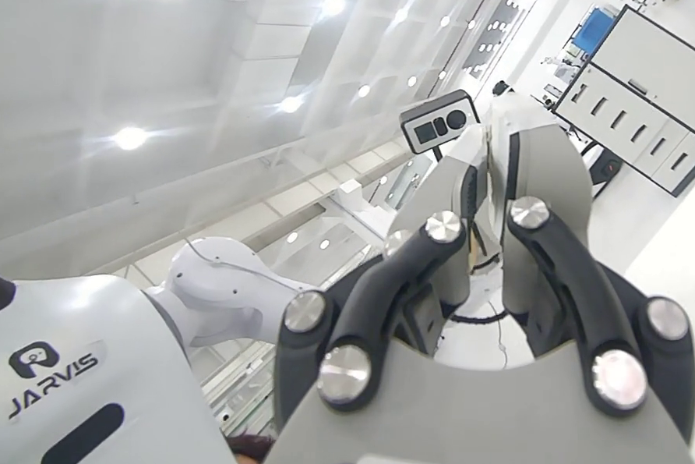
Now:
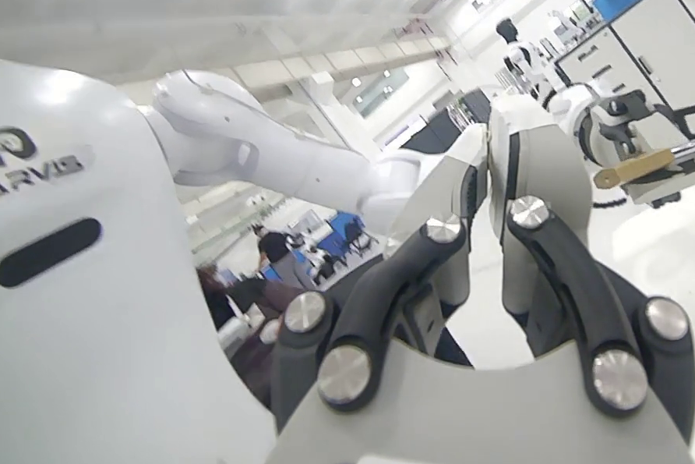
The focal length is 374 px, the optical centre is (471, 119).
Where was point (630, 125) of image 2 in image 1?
moved
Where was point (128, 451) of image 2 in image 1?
out of view
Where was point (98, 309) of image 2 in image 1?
out of view
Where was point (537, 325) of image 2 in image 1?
on the gripper
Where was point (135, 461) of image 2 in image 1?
out of view
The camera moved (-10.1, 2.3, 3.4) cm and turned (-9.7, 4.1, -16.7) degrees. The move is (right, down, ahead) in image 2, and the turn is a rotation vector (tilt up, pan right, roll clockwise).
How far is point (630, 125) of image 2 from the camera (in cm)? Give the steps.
Match in image 1: it moved, so can't triangulate
Depth by eye ≈ 25.4 cm
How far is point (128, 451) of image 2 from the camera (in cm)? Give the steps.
Match in image 1: out of view, so can't triangulate
Depth by eye ≈ 23.8 cm
